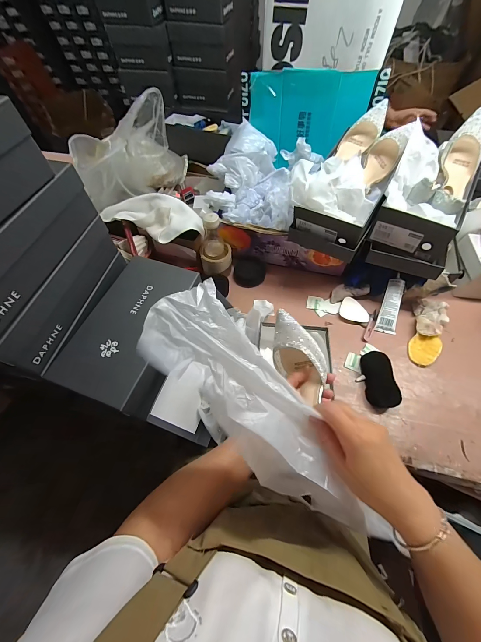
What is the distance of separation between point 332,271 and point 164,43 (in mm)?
868

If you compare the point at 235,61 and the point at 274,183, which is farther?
the point at 235,61

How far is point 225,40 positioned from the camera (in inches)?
31.10

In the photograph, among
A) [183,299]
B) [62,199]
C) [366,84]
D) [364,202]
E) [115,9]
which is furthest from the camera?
[115,9]

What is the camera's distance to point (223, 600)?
0.210 metres

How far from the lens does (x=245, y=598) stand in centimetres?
21.8

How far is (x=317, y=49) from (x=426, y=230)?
19.14 inches

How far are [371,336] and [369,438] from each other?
1.524 feet

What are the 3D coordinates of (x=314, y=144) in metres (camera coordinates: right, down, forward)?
(0.210, -0.502, 0.726)

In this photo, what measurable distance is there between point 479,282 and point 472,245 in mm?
101

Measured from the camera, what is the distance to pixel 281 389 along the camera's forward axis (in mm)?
269

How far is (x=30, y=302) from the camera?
395 millimetres

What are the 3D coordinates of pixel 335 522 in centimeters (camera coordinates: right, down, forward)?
(12.6, 26.8, 33.9)

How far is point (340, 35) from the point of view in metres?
0.560

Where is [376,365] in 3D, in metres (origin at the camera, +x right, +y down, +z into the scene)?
(0.322, 0.106, 0.602)

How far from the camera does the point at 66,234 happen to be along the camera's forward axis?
0.429 metres

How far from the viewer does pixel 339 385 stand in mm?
609

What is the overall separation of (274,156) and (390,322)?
1.823 ft

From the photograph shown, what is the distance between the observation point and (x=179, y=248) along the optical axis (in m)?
0.741

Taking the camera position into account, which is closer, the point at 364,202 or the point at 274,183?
the point at 364,202

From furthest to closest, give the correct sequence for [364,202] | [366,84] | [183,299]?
[366,84]
[364,202]
[183,299]

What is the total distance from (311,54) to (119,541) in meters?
0.968

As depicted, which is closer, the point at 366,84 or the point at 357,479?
the point at 357,479
